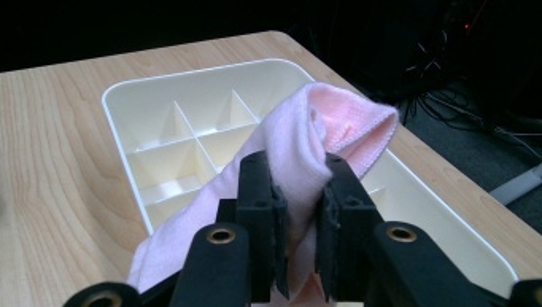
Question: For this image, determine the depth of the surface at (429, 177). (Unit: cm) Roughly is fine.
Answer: Estimated at 39cm.

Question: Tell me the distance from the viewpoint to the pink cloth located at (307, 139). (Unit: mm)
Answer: Approximately 92mm.

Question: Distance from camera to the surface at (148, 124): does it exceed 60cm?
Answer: No.

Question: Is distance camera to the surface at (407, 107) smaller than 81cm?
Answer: No.

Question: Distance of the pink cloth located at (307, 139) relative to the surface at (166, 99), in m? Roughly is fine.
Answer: 0.27m

